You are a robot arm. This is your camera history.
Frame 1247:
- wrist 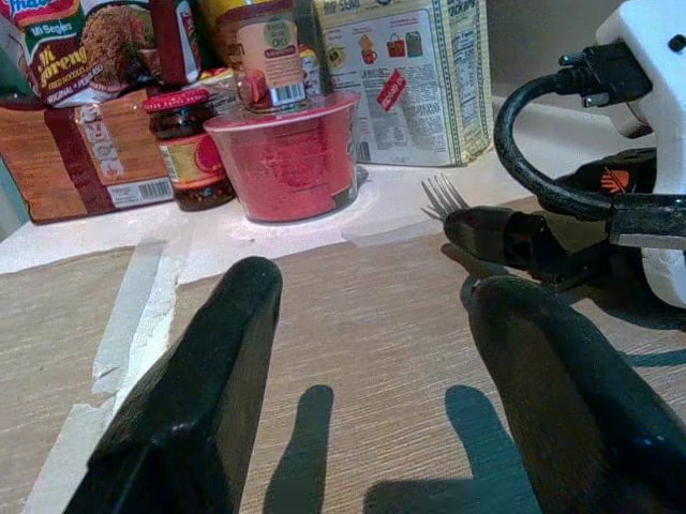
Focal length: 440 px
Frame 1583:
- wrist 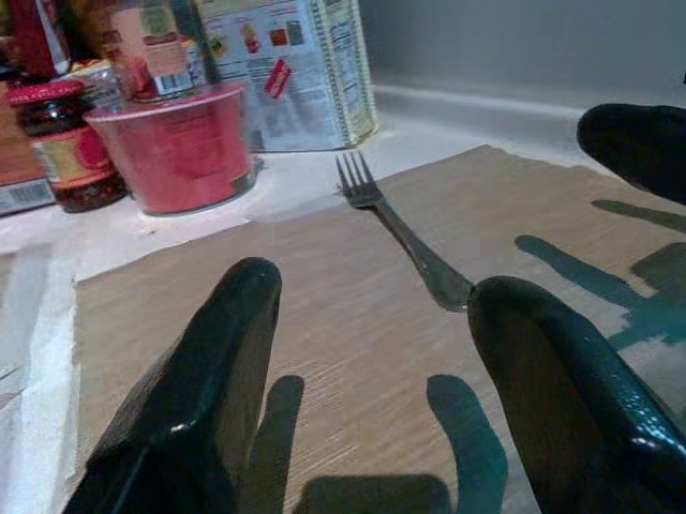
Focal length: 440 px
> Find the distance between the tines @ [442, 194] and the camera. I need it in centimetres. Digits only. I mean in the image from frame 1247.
31.9
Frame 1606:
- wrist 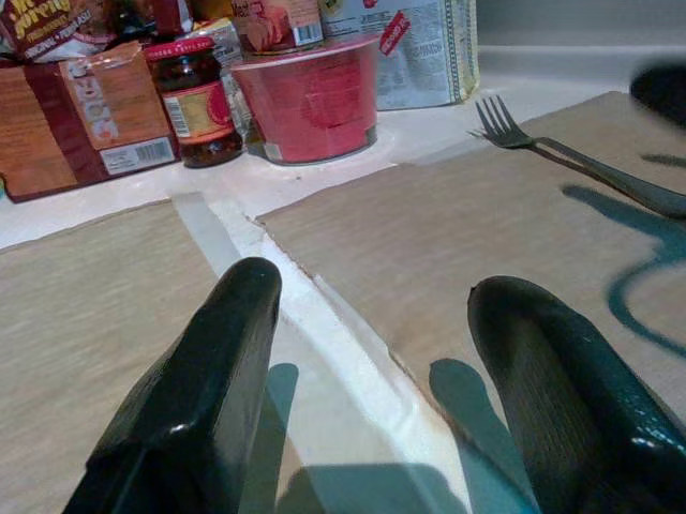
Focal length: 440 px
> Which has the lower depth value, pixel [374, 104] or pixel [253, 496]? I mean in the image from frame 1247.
pixel [253, 496]
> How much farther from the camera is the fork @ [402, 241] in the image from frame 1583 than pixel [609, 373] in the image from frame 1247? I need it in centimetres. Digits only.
19.1
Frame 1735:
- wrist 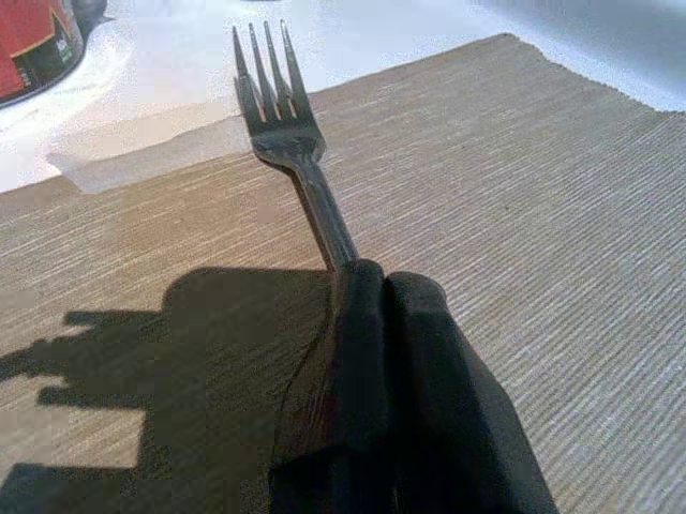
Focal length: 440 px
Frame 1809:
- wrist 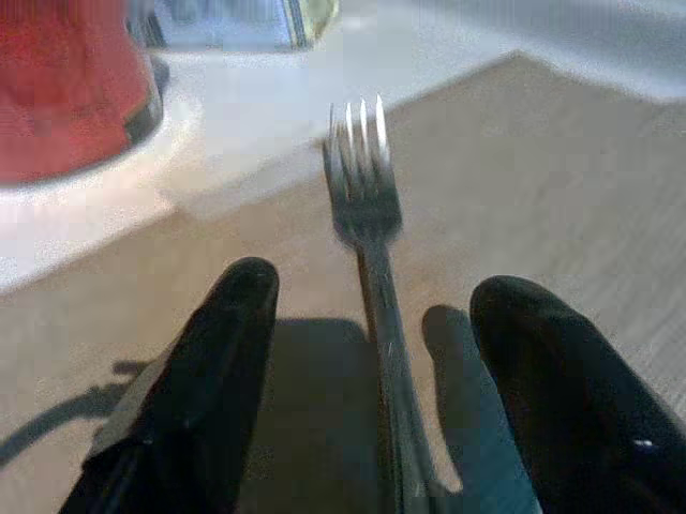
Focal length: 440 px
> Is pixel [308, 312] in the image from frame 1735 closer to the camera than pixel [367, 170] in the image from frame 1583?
Yes
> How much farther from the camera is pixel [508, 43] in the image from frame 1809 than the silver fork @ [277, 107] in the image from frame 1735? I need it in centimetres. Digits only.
9.4
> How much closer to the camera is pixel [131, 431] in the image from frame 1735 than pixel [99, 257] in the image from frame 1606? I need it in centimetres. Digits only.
17.8
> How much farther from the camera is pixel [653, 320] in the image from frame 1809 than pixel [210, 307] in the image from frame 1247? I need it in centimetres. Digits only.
4.4
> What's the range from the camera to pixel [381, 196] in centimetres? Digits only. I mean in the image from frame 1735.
13.9
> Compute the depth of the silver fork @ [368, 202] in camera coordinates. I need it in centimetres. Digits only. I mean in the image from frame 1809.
16.7
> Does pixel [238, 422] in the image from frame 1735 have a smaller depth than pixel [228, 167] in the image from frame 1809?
Yes
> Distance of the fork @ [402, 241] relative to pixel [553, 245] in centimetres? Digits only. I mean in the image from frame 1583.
8.1
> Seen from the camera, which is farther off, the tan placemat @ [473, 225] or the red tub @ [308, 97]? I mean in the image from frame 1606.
red tub
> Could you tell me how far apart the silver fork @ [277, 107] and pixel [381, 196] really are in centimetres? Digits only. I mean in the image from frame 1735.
6.1
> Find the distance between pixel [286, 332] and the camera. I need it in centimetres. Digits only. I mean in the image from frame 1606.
17.7
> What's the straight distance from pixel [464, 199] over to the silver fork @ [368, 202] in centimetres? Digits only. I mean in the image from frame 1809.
3.7
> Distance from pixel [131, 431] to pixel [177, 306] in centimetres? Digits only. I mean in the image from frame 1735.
3.2
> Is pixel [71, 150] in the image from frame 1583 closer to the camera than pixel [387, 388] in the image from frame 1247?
No
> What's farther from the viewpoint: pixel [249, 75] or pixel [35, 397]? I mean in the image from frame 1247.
pixel [249, 75]
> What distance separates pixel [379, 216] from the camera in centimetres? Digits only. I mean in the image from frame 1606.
25.2
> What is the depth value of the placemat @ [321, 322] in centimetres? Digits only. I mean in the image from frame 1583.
19.9
